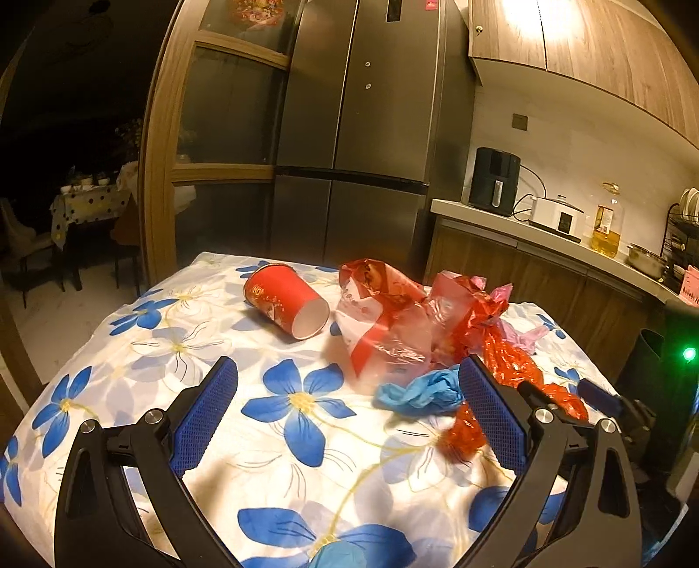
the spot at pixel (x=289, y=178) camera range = 43.9 in
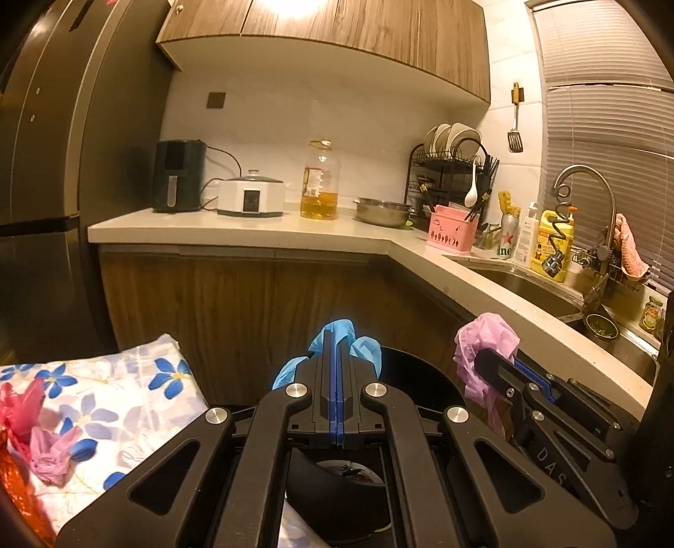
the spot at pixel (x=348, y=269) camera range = 32.0 in
